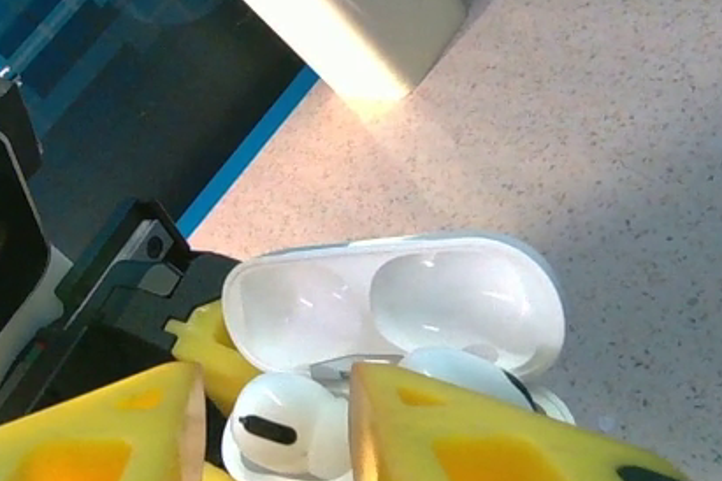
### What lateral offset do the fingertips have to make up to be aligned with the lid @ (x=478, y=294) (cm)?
right: 2.9

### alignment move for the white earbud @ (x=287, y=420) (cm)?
right: 0.2, down: 1.3

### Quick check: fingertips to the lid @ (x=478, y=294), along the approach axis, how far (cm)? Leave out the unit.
1.1

